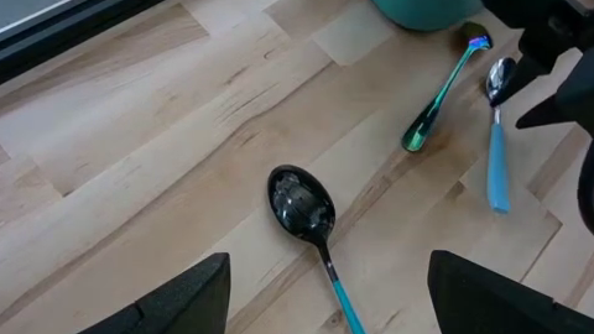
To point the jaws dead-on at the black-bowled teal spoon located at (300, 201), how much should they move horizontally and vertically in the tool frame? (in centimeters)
You'd move 0.7 cm to the left and 4.2 cm down.
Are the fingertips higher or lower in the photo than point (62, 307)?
In the photo, the fingertips appear higher than point (62, 307).
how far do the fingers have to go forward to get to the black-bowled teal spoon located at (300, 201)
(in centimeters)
Something like 16.5 cm.
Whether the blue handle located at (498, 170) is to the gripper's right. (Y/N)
Y.
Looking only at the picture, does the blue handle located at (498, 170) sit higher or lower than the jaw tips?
The blue handle located at (498, 170) is higher in the picture.
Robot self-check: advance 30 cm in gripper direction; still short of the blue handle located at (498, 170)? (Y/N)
N.
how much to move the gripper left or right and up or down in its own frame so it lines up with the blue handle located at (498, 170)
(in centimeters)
To center the blue handle located at (498, 170) on the tool axis, the gripper moves 15.7 cm to the right and 3.5 cm down.
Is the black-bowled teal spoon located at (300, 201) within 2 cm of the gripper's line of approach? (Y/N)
N.
